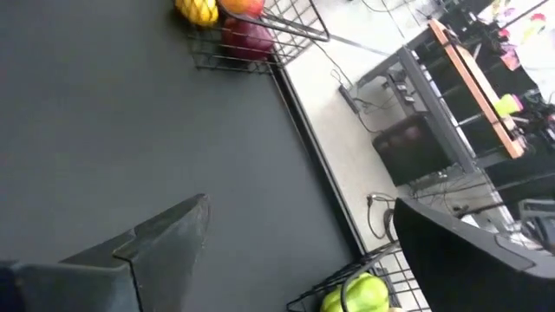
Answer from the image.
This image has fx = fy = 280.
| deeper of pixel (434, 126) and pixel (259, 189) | pixel (434, 126) |
